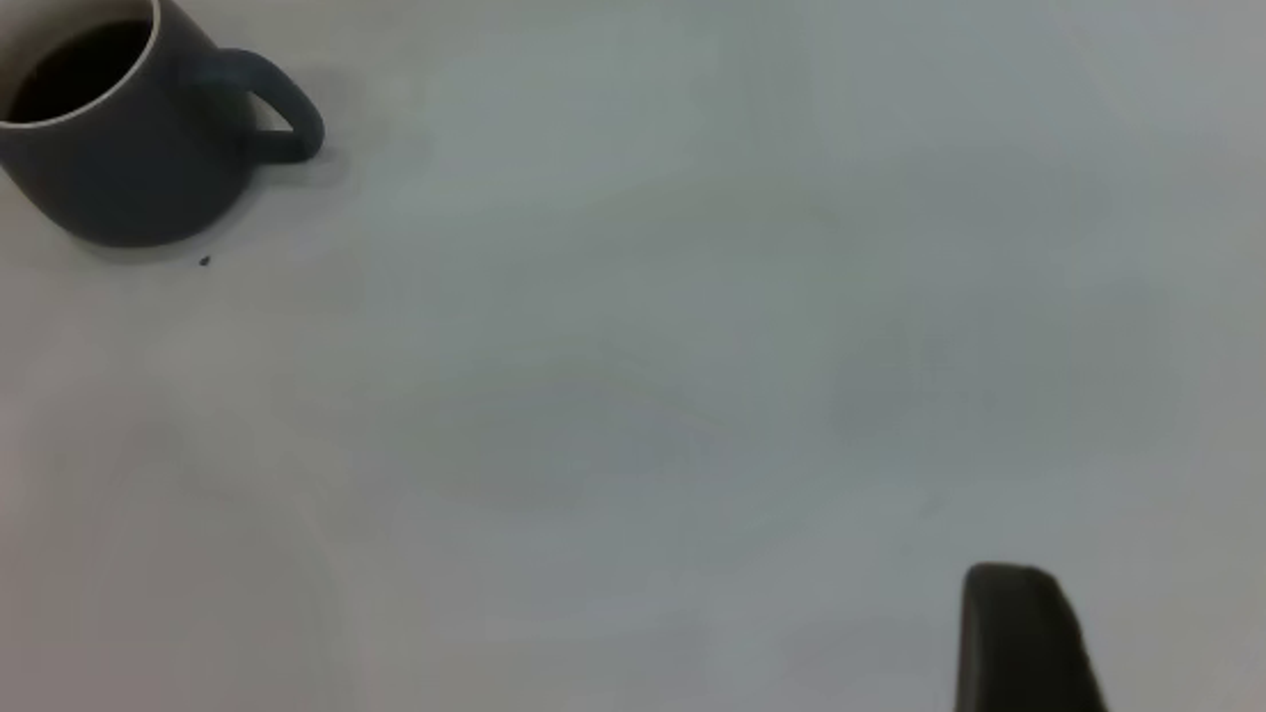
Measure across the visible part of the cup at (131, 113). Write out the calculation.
Real span ≈ 9.6 cm
Endpoints: (57, 225), (194, 21)
Span in the image = √((194 - 57)² + (225 - 21)²) = 246 px
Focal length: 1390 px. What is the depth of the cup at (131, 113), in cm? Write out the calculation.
Distance = focal length × real span / span in the image = 1390 × 9.6 / 246 = 54.2 cm
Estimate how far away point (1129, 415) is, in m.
0.501
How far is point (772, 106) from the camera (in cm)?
58.2
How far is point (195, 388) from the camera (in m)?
0.539
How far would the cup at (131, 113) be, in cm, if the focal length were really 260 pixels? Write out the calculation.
Distance = focal length × real span / span in the image = 260 × 9.6 / 246 = 10.1 cm
